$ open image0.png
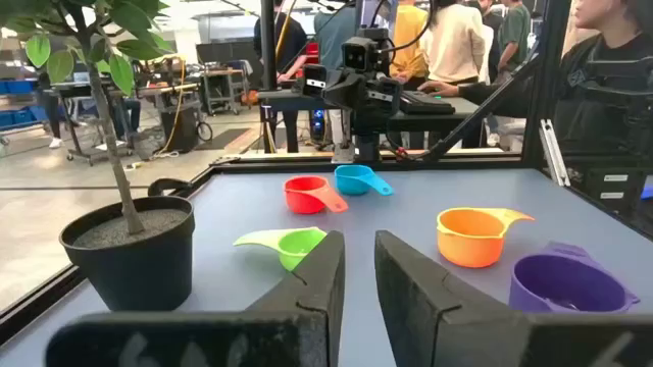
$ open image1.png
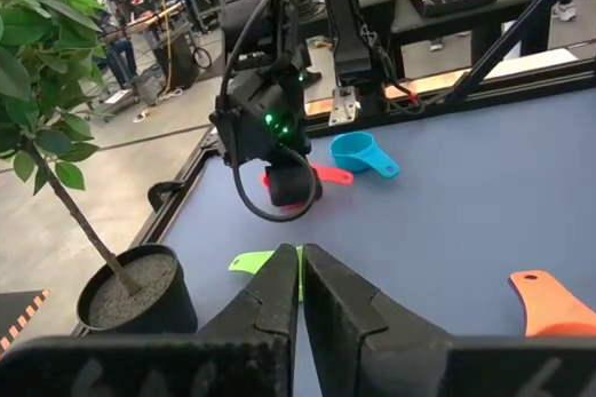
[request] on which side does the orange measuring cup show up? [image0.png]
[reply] right
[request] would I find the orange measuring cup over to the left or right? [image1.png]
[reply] right
